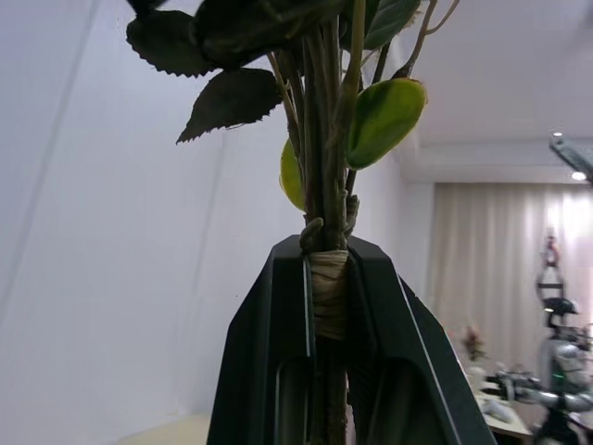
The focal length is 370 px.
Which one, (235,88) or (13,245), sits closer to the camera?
(235,88)

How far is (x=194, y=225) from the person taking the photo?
31.43 inches

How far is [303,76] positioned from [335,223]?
0.123 ft

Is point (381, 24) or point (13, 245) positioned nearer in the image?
point (381, 24)

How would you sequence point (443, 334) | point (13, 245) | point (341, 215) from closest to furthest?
point (443, 334) → point (341, 215) → point (13, 245)

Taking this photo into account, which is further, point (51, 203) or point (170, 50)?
point (51, 203)

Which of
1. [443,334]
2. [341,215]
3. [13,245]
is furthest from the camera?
[13,245]

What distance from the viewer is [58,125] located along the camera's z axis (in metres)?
0.52

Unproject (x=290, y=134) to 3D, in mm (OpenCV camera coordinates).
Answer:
(-2, -23, 95)

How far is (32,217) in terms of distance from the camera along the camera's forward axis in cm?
50.5

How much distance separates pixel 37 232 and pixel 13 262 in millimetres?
50

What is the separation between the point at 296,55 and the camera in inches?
3.52

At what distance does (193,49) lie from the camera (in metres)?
0.09

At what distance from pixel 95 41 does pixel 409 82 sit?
625 millimetres

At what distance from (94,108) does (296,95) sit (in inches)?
23.16

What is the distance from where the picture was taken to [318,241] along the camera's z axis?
0.09 metres

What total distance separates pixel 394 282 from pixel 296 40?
0.06 metres

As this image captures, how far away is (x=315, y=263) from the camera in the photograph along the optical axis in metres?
0.08

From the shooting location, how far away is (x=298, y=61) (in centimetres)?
9.0

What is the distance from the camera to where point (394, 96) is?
0.09 meters

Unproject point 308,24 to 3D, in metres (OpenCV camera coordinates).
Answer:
(0.003, -0.044, 0.081)

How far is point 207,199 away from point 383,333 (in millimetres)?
799

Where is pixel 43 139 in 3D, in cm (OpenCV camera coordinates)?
(-35.7, -11.8, 50.6)
